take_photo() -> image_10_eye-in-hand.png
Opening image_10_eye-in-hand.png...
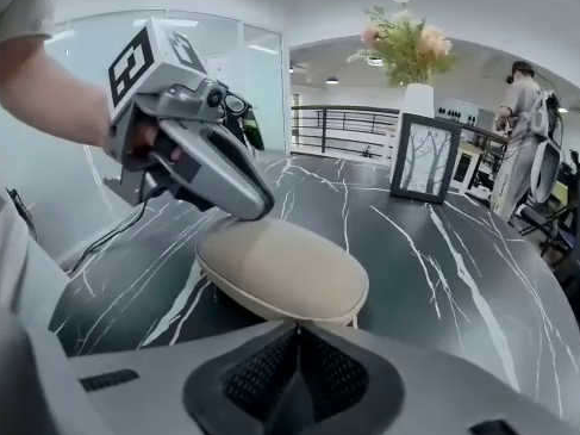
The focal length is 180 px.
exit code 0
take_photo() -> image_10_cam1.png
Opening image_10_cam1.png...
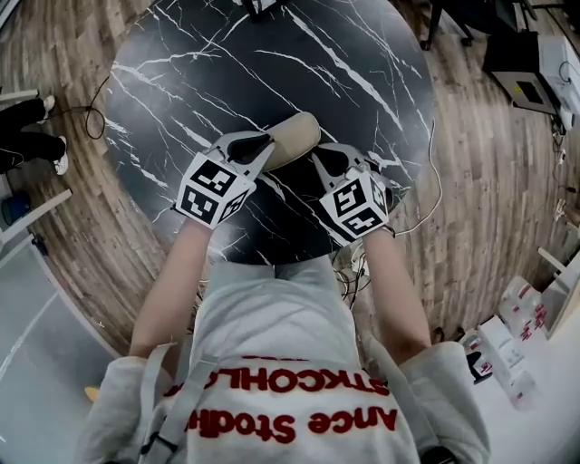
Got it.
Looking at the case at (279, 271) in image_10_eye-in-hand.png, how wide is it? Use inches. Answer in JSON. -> {"result_in": 2.9}
